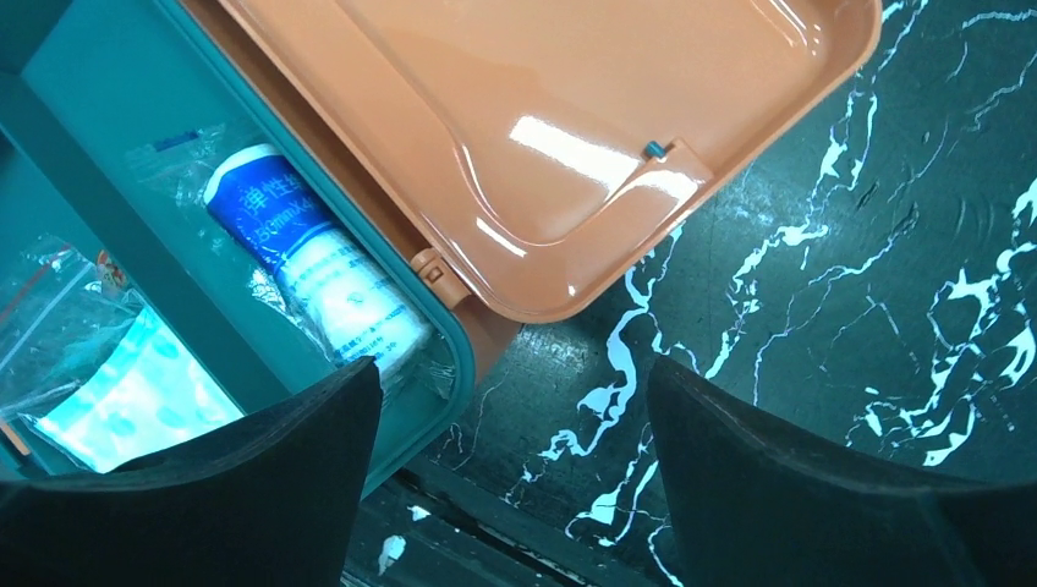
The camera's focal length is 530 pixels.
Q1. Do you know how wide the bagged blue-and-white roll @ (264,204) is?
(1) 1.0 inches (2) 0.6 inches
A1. (1)

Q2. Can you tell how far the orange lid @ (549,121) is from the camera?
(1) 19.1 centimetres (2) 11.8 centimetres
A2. (1)

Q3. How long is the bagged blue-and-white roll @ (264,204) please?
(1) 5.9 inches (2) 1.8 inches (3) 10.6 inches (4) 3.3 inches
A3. (4)

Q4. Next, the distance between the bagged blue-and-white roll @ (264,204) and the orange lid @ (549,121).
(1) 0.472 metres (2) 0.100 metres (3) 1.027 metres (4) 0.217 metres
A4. (2)

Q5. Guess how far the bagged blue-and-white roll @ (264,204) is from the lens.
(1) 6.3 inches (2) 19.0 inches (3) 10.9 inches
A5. (1)

